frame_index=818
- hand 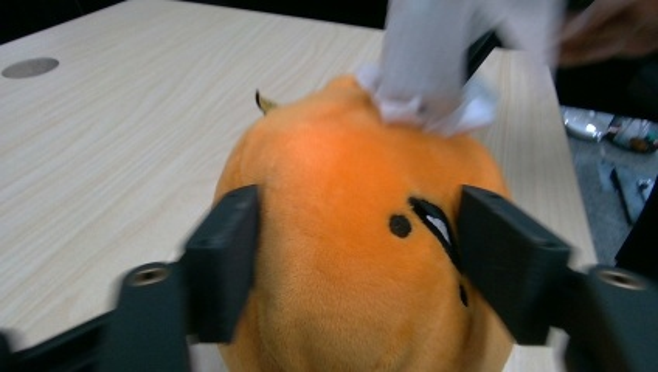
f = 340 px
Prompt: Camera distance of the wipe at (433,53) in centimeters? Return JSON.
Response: {"estimate_cm": 10.8}

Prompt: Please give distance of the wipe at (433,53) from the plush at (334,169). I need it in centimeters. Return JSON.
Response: {"estimate_cm": 5.0}

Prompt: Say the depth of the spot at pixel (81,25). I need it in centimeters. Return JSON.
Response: {"estimate_cm": 43.5}

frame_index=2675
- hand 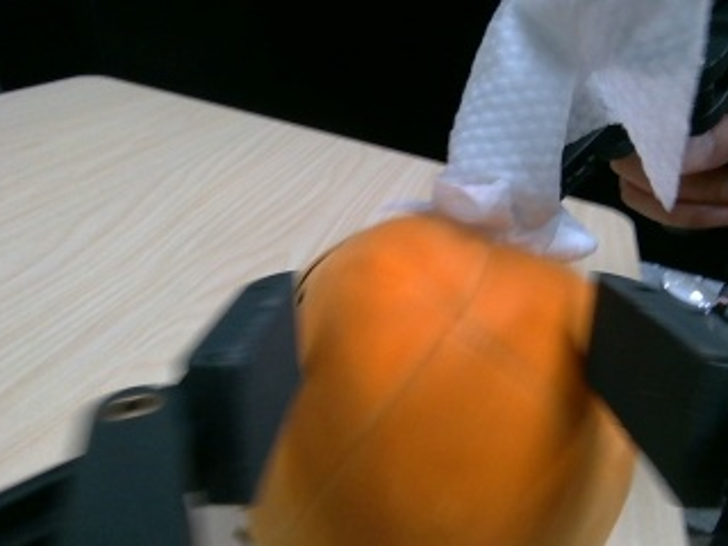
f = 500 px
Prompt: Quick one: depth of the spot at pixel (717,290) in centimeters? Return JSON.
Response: {"estimate_cm": 145.1}

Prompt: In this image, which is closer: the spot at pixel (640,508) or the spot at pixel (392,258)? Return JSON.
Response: {"estimate": "spot at pixel (392,258)"}

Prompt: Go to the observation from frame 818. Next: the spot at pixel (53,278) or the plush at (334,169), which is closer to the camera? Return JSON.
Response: {"estimate": "plush at (334,169)"}

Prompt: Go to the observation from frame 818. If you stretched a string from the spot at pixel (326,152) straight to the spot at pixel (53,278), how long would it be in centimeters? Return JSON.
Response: {"estimate_cm": 17.2}

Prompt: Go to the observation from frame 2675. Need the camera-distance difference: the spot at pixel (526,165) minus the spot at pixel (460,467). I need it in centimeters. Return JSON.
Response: {"estimate_cm": 2.8}

